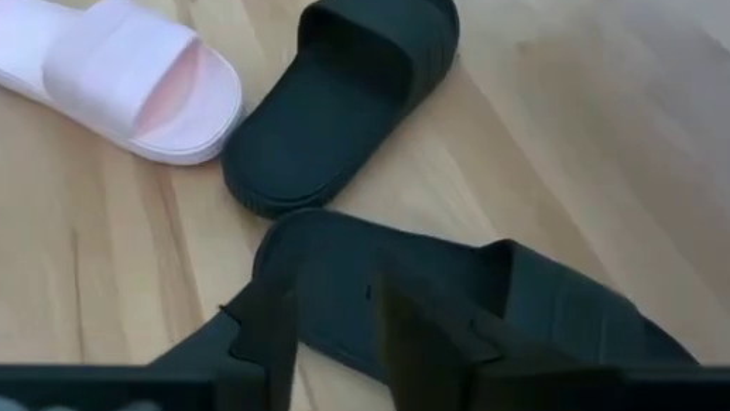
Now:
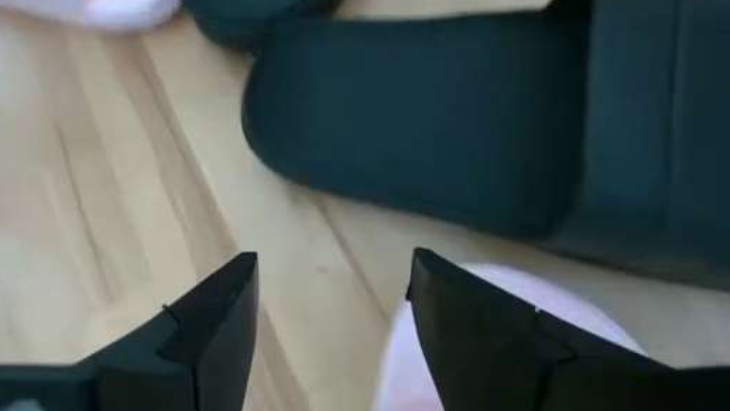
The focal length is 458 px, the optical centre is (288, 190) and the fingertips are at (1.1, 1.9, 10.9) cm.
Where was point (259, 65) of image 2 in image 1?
[276, 231]
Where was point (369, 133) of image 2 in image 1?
[347, 307]
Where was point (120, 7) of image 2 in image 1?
[159, 145]
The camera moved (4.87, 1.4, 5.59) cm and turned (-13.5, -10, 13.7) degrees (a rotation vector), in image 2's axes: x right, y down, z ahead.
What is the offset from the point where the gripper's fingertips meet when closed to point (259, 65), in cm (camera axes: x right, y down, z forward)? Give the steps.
Match in image 1: (276, 231)
Lens distortion: small
Corrected for the turn = (276, 231) rotated by (13.5, 10, -13.7) degrees = (353, 115)
Shift in x = 353 − 259 = 94 px
Pixels from centre = 353 − 288 = 65 px
Depth = (focal length × move right − pixels from centre × move ahead) / shift = (458 × 4.87 − 65 × 5.59) / 94 = (2230.46 − 363.35) / 94 = 1867.11 / 94 = 19.9 cm
Right of the camera = (x − centre x) × depth / focal length = (259 − 288) × 19.9 / 458 = -1.3 cm
Down from the camera = (y − centre y) × depth / focal length = (65 − 190) × 19.9 / 458 = -5.4 cm
From the fingertips = (right, down, depth) − fingertips = (-1.3, -5.4, 19.9) − (1.1, 1.9, 10.9) = (-2.4, -7.3, 9.0) cm
Between the fingers? no
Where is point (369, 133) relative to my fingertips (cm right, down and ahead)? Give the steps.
Match in image 1: (347, 307)
Lens distortion: small
Corrected for the turn = (347, 307) rotated by (13.5, 10, -13.7) degrees = (442, 173)
Shift in x = 442 − 369 = 73 px
Pixels from centre = 442 − 288 = 154 px
Depth = (focal length × move right − pixels from centre × move ahead) / shift = (458 × 4.87 − 154 × 5.59) / 73 = (2230.46 − 860.86) / 73 = 1369.6 / 73 = 18.8 cm
Right of the camera = (x − centre x) × depth / focal length = (369 − 288) × 18.8 / 458 = 3.3 cm
Down from the camera = (y − centre y) × depth / focal length = (133 − 190) × 18.8 / 458 = -2.3 cm
From the fingertips = (right, down, depth) − fingertips = (3.3, -2.3, 18.8) − (1.1, 1.9, 10.9) = (2.2, -4.2, 7.9) cm
Between the fingers? no
